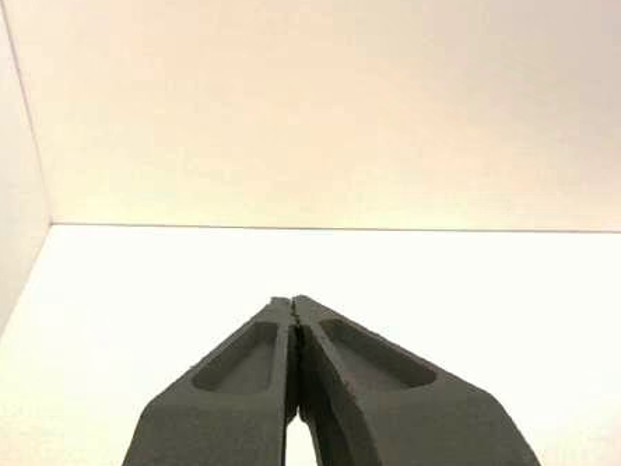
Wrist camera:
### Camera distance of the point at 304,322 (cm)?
~12.3 cm

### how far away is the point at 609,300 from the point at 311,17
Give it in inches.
~14.7 in

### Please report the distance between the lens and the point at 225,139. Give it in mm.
~586 mm

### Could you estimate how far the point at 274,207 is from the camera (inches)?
~25.1 in

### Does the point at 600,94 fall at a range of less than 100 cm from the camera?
Yes

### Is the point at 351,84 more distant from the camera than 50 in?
No

